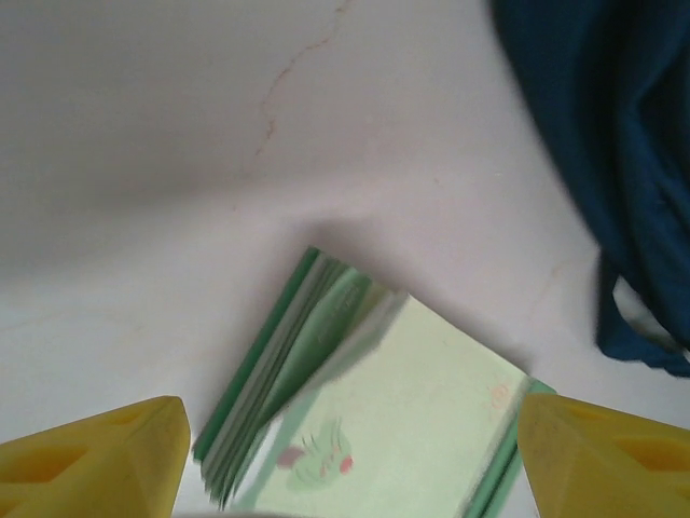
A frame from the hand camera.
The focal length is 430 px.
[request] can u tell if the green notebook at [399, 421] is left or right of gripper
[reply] right
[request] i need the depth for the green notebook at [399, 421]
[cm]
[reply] 17.2 centimeters
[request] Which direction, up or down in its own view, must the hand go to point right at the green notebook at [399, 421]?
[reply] down
